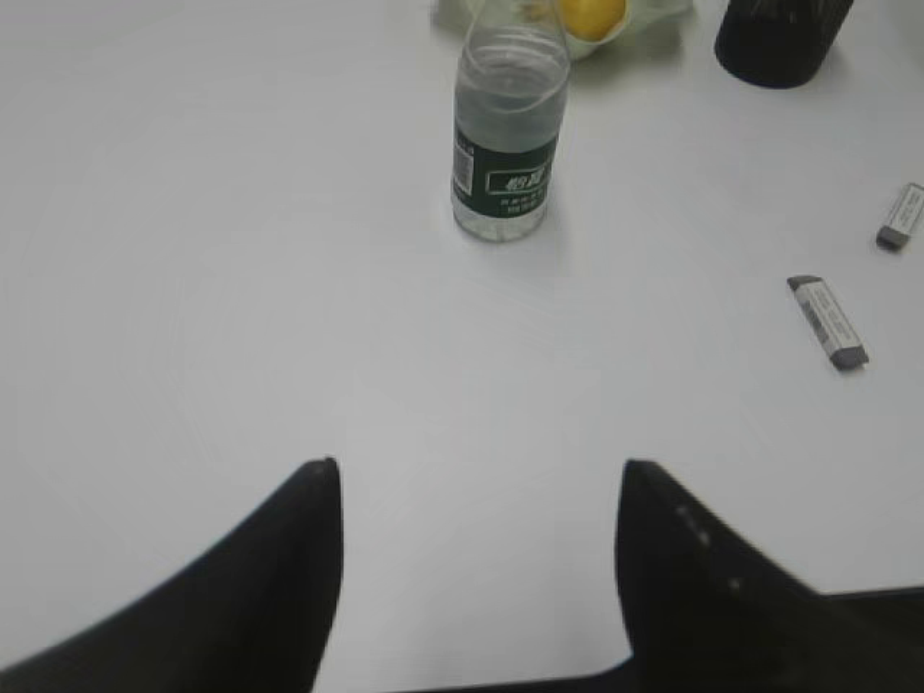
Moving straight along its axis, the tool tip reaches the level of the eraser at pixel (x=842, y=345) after 0.26 metres.
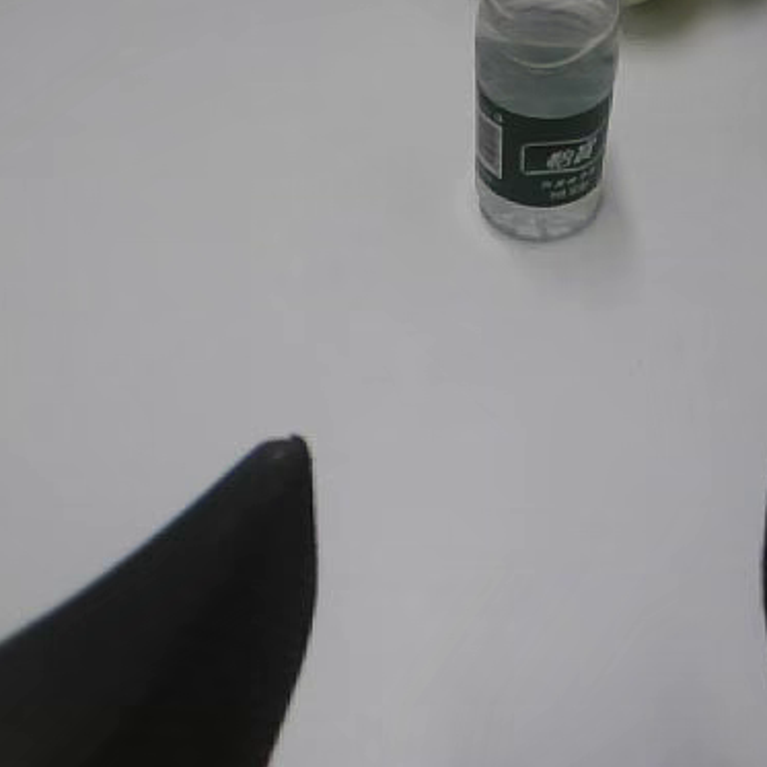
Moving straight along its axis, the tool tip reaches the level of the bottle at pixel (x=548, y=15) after 0.28 metres.
